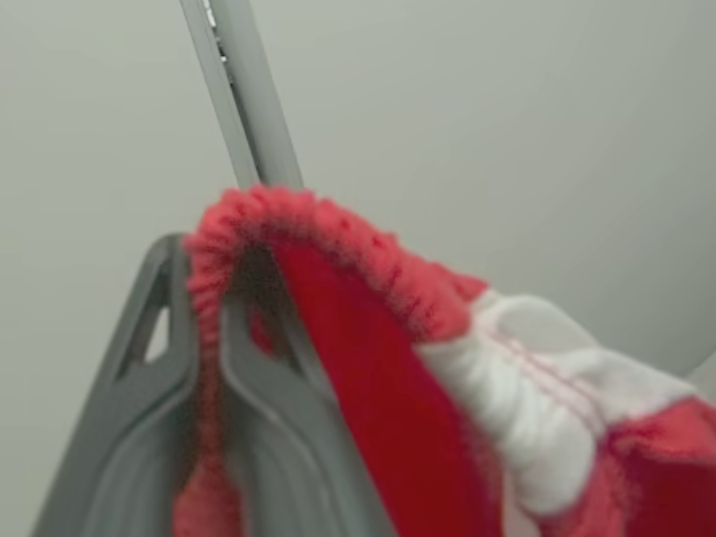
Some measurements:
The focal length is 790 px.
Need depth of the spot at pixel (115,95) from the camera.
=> It's roughly 652 mm from the lens.
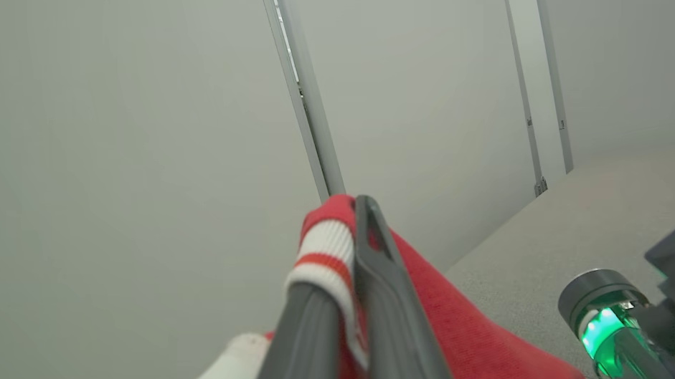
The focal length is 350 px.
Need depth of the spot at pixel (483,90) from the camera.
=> It's roughly 1210 mm from the lens.
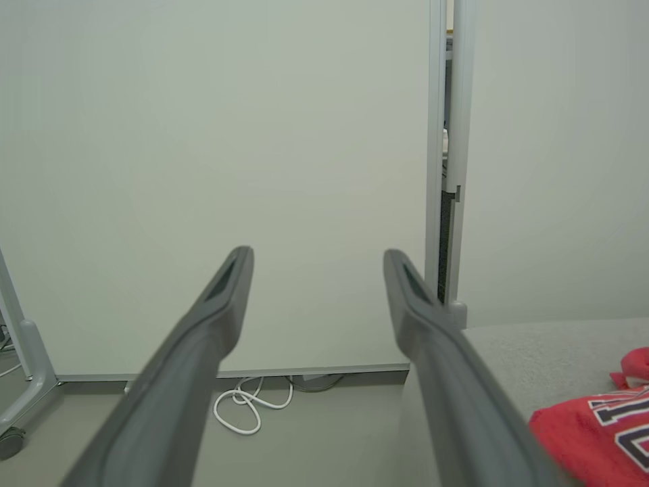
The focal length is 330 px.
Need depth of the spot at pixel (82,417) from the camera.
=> It's roughly 787 mm from the lens.
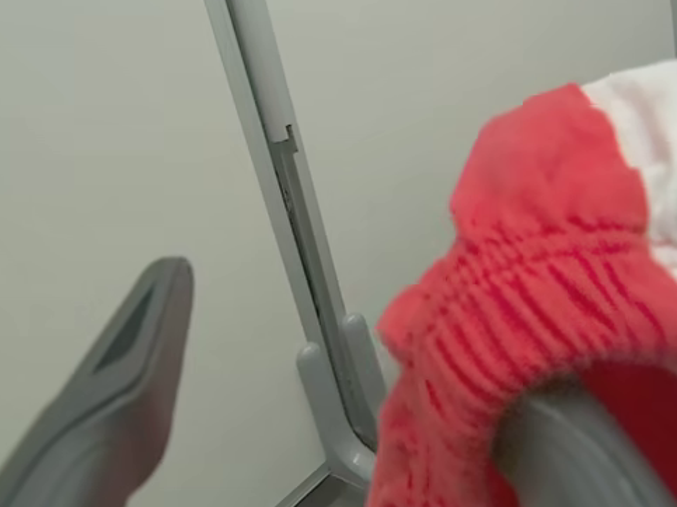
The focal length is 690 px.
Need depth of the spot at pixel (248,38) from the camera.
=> It's roughly 732 mm from the lens.
